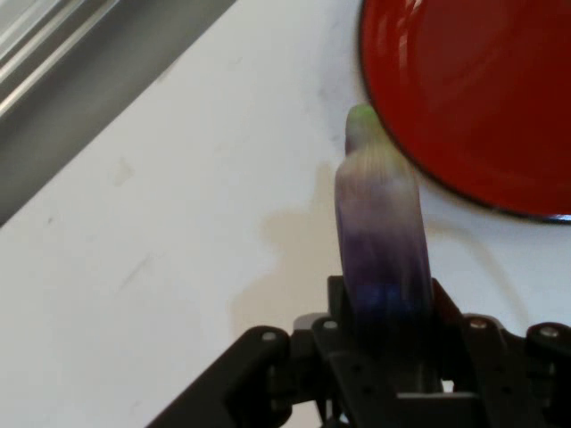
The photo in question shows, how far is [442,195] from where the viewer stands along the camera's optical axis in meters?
0.358

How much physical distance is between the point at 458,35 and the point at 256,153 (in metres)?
0.161

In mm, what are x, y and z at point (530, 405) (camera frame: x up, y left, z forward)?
(-34, -43, 95)

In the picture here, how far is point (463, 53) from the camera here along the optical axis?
14.43 inches

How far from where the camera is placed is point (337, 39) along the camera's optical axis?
1.295 ft

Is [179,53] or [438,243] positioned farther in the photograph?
[179,53]

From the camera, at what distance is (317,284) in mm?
367

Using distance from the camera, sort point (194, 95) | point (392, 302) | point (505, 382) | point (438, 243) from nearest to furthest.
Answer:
point (505, 382) < point (392, 302) < point (438, 243) < point (194, 95)

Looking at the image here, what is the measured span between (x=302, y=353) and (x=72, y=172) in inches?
13.47

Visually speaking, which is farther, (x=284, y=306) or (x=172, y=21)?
(x=172, y=21)

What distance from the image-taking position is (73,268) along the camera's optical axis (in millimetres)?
412

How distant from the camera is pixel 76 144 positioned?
0.463 metres

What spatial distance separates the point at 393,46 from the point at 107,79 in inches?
9.33

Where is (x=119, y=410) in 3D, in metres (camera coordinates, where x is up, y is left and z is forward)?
(-0.139, 0.118, 0.384)

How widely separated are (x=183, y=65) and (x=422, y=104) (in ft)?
0.609

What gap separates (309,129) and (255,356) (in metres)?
0.279

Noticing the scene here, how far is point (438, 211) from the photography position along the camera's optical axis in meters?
0.358

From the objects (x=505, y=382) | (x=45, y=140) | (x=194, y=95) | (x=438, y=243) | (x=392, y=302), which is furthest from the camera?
(x=45, y=140)

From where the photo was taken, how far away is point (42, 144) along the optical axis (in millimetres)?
464

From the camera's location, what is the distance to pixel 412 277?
150mm

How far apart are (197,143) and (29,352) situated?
201 millimetres

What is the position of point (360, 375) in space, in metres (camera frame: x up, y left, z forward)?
(-0.032, -0.015, 0.108)

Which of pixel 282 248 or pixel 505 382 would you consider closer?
pixel 505 382
